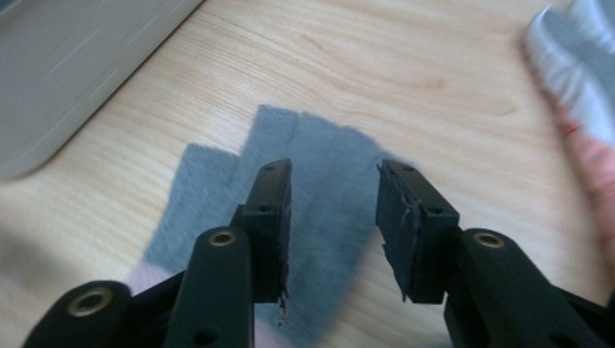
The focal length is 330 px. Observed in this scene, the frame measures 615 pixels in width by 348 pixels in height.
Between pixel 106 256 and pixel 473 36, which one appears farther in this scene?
pixel 473 36

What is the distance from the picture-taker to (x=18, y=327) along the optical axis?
0.473 ft

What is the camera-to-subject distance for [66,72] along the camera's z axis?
0.553 ft

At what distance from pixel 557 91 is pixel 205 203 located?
198 millimetres

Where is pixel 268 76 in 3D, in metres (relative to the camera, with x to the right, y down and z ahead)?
(-0.025, -0.062, 0.207)

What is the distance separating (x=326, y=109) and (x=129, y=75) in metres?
0.130

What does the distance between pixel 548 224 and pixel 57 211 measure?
24.9 cm

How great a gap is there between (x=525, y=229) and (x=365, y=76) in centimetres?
12.1

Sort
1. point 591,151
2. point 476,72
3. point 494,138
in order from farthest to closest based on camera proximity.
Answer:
1. point 476,72
2. point 494,138
3. point 591,151

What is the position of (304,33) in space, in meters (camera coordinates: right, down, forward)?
(-0.002, -0.097, 0.224)

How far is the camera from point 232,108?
197 mm

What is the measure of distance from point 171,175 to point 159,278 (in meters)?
0.055

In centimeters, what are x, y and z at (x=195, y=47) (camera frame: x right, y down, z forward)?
(-7.8, -8.8, 22.3)

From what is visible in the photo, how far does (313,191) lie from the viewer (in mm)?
170

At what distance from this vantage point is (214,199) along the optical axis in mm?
170

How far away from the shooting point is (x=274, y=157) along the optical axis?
180 mm

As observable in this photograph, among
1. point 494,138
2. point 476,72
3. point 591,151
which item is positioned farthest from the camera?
point 476,72

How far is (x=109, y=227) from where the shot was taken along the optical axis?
16.5cm

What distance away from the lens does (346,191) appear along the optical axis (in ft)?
0.554

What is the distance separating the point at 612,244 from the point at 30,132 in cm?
28.3

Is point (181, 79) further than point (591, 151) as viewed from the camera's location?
Yes

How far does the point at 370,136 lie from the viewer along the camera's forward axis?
184 mm

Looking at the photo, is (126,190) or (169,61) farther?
(169,61)
